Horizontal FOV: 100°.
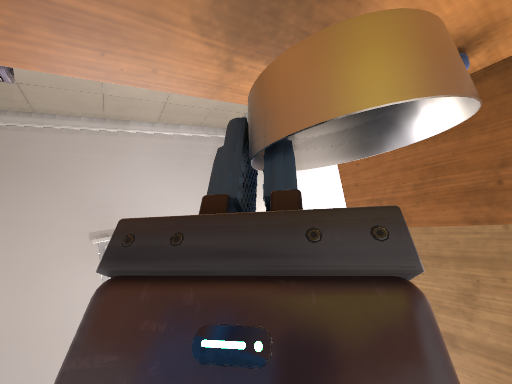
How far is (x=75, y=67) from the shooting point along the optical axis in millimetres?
129

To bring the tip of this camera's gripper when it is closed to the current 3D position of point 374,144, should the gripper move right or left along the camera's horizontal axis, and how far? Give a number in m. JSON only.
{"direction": "right", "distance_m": 0.077}

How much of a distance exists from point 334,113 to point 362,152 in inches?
3.85

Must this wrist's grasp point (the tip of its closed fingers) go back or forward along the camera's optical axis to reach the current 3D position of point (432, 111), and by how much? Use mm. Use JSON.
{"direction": "back", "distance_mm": 17}

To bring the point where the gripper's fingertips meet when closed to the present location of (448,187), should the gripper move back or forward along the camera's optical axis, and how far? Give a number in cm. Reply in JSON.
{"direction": "forward", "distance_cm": 16.4}

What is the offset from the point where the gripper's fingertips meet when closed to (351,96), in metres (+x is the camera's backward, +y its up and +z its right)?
(0.063, -0.001, 0.026)

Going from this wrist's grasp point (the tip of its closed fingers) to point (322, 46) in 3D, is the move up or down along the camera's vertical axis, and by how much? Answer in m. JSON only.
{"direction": "up", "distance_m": 0.019}

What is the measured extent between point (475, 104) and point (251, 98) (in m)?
0.087

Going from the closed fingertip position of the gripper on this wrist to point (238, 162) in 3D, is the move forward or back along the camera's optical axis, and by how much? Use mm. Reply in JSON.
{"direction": "back", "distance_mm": 33}

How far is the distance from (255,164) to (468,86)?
0.090 meters

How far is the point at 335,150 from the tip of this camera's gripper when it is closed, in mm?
63

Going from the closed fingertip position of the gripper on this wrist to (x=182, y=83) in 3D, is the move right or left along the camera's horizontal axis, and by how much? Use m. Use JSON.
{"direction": "left", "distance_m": 0.059}

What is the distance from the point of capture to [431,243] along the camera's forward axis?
313mm

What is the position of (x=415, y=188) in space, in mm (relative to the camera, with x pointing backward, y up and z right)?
(-322, 5, 240)

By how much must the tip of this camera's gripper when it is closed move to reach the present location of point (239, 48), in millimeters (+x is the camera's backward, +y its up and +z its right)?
(-10, 62, -14)

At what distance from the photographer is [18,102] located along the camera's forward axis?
1381 millimetres

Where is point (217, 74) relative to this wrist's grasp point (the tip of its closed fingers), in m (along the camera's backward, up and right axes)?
(-0.031, 0.057, -0.032)

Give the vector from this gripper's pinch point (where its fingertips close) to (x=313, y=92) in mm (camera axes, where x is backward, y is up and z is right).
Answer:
(57, 3, 16)

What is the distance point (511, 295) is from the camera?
255 millimetres

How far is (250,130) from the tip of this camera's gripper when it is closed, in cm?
2.7
